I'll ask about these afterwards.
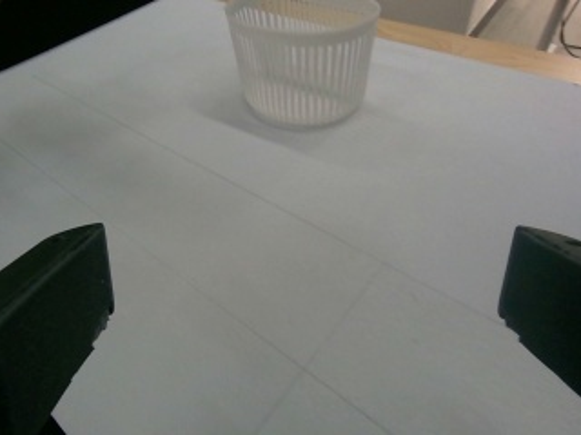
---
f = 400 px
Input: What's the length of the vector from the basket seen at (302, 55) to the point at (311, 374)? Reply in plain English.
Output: Somewhere around 24.1 cm.
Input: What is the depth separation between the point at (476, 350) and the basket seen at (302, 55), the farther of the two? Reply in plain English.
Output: 8.9 cm more distance.
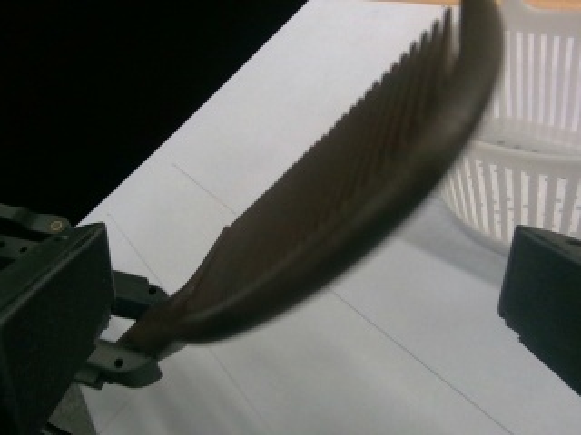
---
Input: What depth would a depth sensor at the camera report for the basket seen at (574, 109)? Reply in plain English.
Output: It's 24.2 cm away.
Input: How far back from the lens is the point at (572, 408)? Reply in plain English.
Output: Looks like 19.3 cm.
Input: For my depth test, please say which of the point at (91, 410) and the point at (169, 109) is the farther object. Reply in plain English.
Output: The point at (169, 109) is deeper.
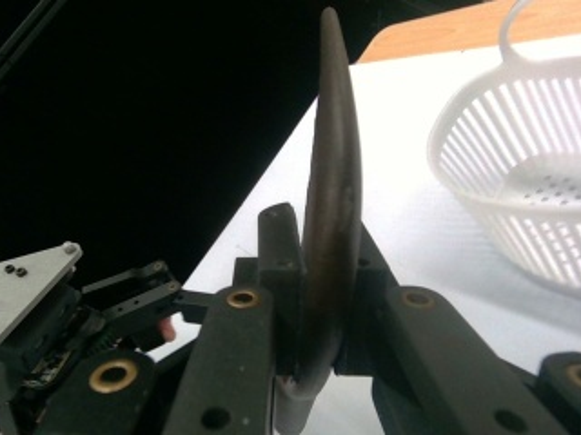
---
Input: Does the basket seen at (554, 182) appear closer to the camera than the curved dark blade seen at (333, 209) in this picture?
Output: No
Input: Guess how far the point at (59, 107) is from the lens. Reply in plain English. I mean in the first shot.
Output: It's 43.3 cm away.
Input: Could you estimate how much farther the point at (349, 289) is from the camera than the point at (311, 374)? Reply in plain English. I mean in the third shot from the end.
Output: 3.6 cm, approximately.
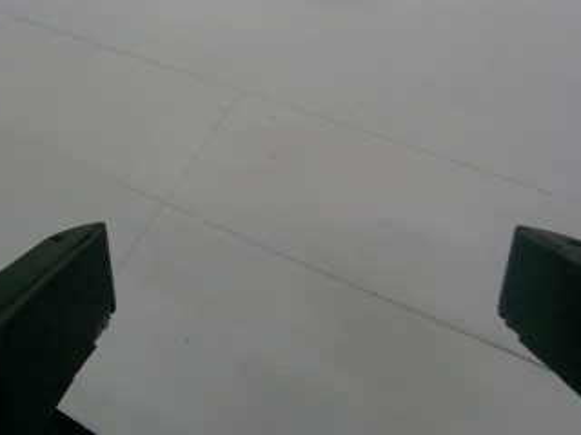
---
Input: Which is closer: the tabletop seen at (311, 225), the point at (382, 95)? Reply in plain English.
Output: Going with the tabletop seen at (311, 225).
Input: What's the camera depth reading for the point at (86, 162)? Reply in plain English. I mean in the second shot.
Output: Around 105.5 cm.
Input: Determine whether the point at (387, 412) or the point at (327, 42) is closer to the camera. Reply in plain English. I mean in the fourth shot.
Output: Going with the point at (387, 412).
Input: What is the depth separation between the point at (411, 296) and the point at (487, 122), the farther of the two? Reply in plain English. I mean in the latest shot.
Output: The gap is 5.0 cm.
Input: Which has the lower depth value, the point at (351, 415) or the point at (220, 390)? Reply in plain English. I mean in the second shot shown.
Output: the point at (351, 415)
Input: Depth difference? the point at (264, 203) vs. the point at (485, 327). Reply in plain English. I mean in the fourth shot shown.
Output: 3.0 cm behind.
